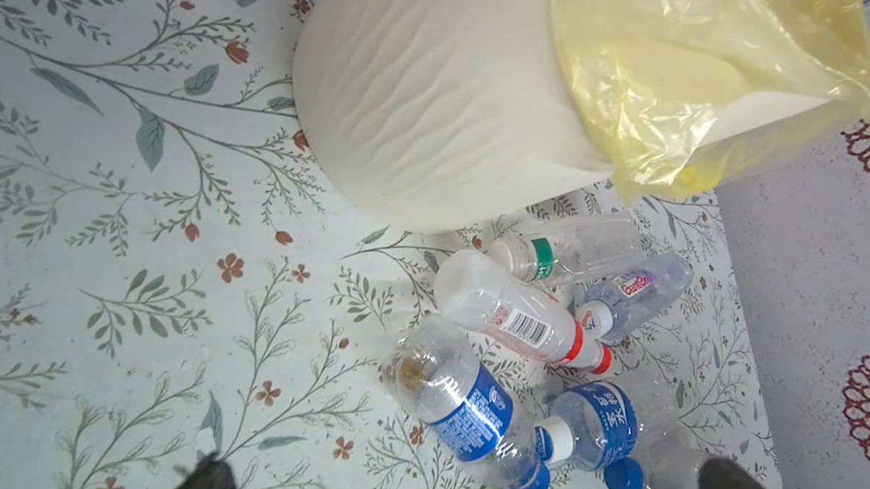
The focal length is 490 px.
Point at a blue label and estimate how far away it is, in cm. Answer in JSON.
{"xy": [474, 428], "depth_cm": 33.8}
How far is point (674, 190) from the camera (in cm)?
23.0
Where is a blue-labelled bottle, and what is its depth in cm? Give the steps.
Location: (450, 392)
Opposite edges: (441, 440), (504, 389)
Size in the image = √((504 − 441)² + (440 − 389)²) = 81 px
Actual size ≈ 5.4 cm
Distance from the camera = focal length × actual size / size in the image = 490 × 5.4 / 81 = 32.7 cm
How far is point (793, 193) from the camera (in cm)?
75.1
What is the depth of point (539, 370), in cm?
46.0
